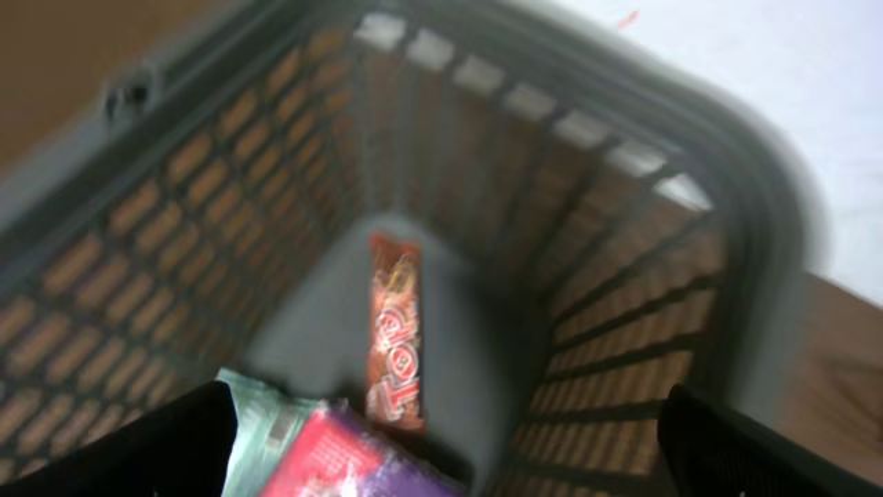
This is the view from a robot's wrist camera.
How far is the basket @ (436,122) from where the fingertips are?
~25.9 centimetres
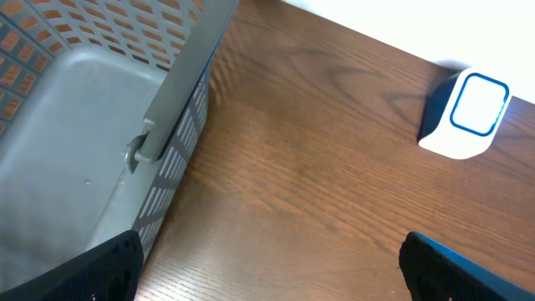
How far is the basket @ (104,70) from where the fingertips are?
~42.8 centimetres
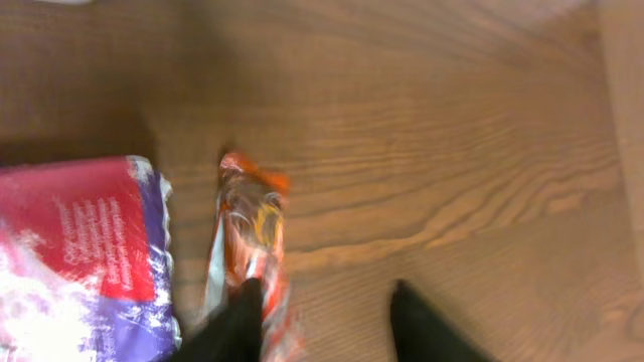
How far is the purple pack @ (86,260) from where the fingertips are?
~9.6 centimetres
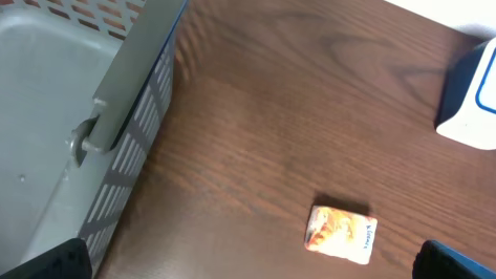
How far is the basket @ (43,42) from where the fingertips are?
~42.6 centimetres
